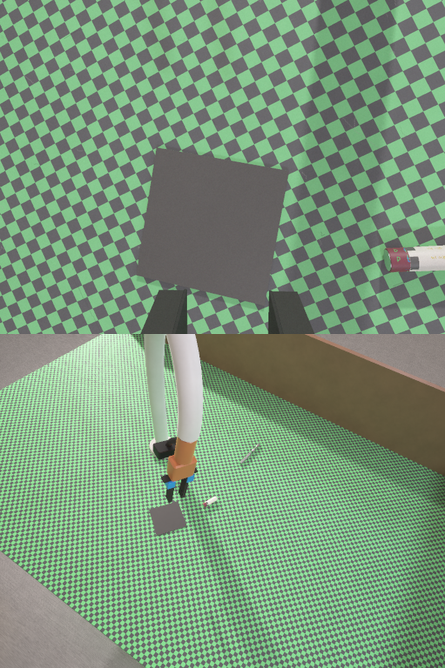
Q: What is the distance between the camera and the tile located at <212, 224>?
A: About 22.7 cm
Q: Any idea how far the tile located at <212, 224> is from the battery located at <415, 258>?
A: About 12.5 cm
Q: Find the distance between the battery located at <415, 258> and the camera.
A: About 19.7 cm
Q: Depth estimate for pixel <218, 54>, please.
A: About 22.5 cm
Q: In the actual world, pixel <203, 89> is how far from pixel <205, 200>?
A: About 7.5 cm
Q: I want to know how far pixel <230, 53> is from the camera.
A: About 22.4 cm
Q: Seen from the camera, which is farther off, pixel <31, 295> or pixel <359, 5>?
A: Pixel <31, 295>
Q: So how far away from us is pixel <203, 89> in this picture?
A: About 22.7 cm
